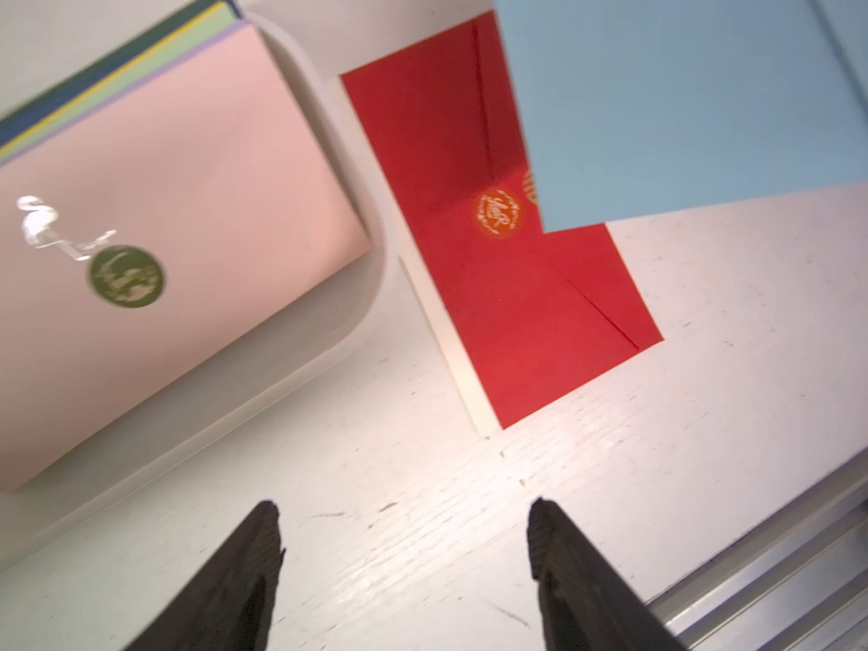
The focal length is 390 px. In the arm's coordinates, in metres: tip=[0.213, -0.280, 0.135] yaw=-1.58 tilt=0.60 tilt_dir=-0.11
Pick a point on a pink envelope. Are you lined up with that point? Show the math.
Pink envelope: at (108, 260)
Going straight down, the gripper lands at: (400, 427)
Error right in the image ≈ -0.128 m
Error up in the image ≈ 0.077 m
Image right, in the arm's axes = (cos(yaw), sin(yaw)) = (cos(-1.58), sin(-1.58)) = (-0.009, -1.000)
Image up, in the arm's axes = (-sin(yaw), cos(yaw)) = (1.000, -0.009)
Move = error right · image right + error up · image up = -0.128 · (-0.009, -1.000) + 0.077 · (1.000, -0.009) = (0.078, 0.127) m
Goal = tip + move = (0.213, -0.280) + (0.078, 0.127) = (0.291, -0.153) m
Length of the move = √(0.078² + 0.127²) = 0.149 m
Lined up (within 0.02 m)? 0.149 ≥ 0.02, so no
